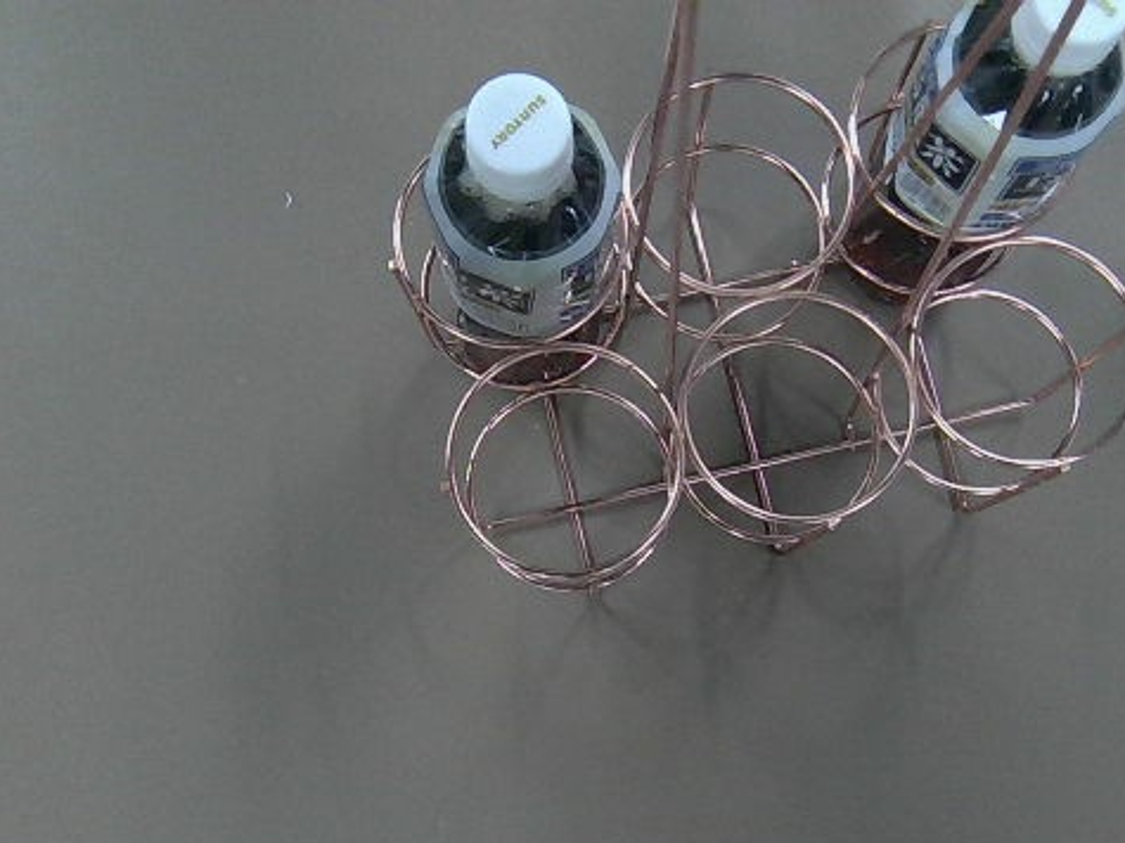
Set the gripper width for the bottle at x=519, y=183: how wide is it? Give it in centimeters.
The bottle at x=519, y=183 has a width of 5.8 centimeters.
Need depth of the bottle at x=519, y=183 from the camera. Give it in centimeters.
The distance from the camera to the bottle at x=519, y=183 comes out to 30.8 centimeters.
